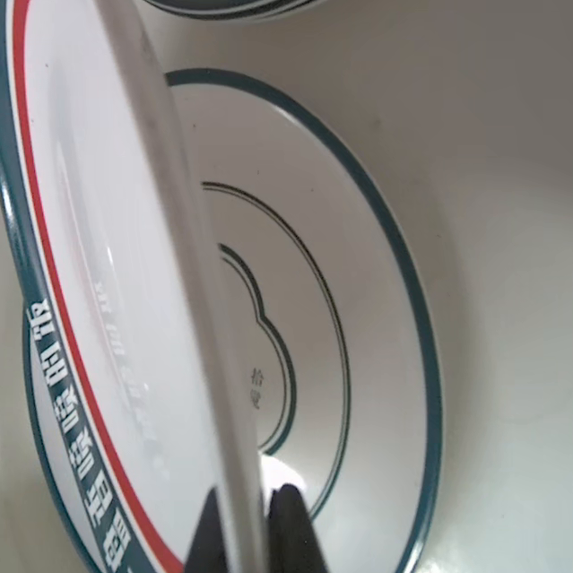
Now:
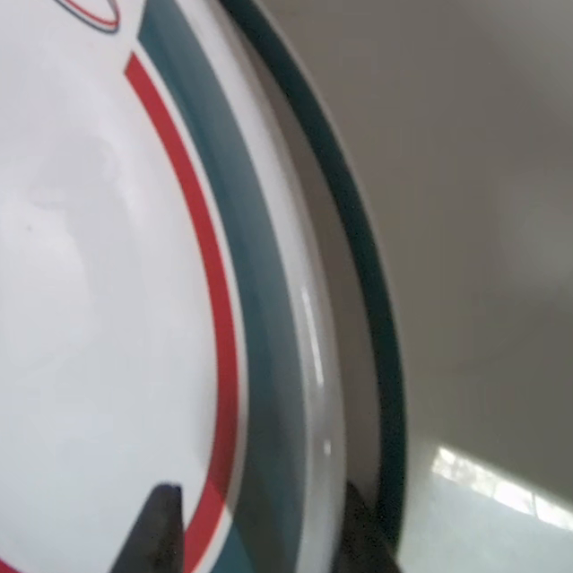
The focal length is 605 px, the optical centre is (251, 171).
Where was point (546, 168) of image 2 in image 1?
out of view
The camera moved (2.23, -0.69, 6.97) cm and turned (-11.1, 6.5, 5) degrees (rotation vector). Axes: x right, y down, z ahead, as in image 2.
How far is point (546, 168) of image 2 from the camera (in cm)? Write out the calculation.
Same point in image 1: out of view, so can't triangulate
Depth by eye: about 8.4 cm
